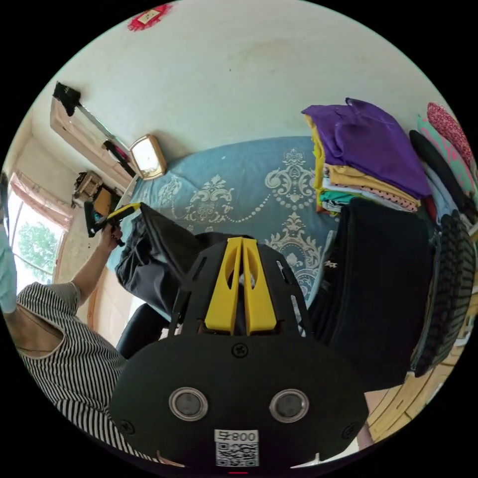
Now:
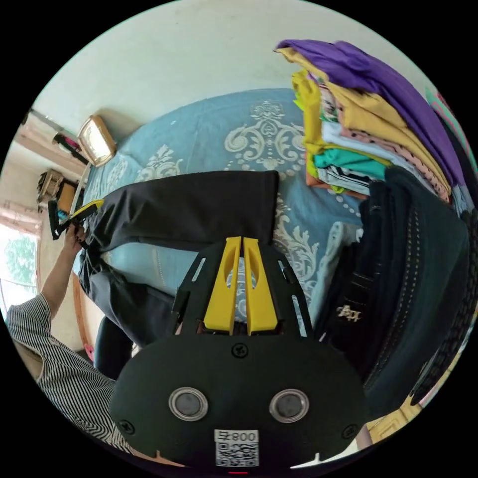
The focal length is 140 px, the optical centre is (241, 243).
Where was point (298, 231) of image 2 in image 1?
[309, 239]
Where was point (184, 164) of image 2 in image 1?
[235, 192]
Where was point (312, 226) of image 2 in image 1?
[318, 236]
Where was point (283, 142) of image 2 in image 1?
[303, 182]
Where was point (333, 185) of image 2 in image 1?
[331, 211]
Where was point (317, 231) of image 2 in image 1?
[321, 239]
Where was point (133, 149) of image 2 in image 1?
[186, 172]
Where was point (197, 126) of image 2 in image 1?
[243, 164]
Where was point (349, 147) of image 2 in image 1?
[335, 190]
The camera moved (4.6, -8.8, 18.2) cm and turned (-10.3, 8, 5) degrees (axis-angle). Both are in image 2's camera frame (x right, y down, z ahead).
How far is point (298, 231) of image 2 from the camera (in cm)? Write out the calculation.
In image 1: (309, 239)
Lens distortion: too large to triangulate
Depth ≈ 27.4 cm
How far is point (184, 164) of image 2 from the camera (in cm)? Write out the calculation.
In image 1: (235, 192)
Lens distortion: too large to triangulate
Depth ≈ 38.5 cm
